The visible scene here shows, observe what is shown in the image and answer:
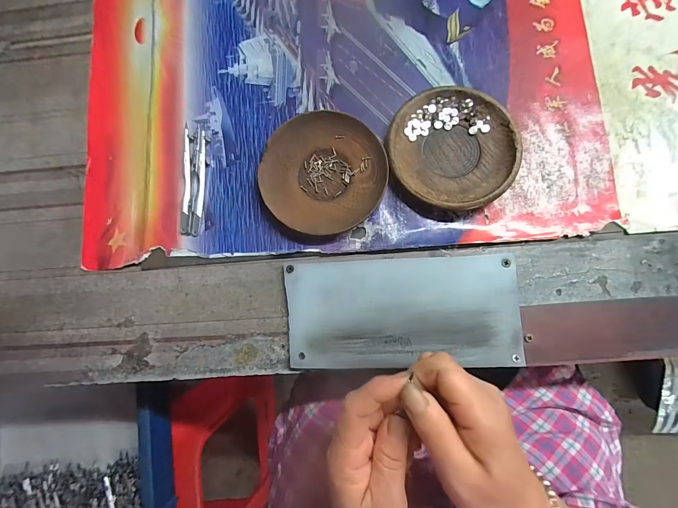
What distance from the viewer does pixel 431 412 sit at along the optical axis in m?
0.198

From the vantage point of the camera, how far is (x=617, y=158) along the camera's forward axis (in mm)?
281

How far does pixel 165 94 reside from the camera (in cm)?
32.5

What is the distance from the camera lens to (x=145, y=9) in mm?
339

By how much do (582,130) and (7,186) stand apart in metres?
0.574

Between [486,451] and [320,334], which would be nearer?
[486,451]

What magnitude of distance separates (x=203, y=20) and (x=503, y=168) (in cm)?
34.0

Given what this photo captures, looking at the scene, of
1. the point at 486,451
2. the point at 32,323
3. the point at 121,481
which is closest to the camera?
the point at 486,451

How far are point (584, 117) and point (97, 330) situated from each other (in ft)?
1.632

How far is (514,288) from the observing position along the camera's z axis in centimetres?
27.0

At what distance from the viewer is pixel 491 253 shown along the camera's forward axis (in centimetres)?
28.1

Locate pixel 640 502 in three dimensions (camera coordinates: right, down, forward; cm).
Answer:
(74.0, 60.9, 77.2)

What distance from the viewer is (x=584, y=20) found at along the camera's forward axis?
0.984 ft

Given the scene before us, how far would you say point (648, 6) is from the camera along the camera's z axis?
29.6 cm

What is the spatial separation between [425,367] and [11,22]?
566 mm

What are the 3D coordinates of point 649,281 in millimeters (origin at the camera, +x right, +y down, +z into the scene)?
(265, 23, 268)

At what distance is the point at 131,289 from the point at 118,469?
0.297m

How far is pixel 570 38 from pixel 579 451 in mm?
402

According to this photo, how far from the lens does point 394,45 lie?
31.4 cm

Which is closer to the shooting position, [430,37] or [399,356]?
[399,356]

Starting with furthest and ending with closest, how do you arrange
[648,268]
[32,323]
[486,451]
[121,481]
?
[121,481] > [32,323] > [648,268] > [486,451]

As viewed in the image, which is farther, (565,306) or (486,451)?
(565,306)

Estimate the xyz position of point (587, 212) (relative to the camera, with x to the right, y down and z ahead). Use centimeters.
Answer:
(21.9, -3.7, 27.7)
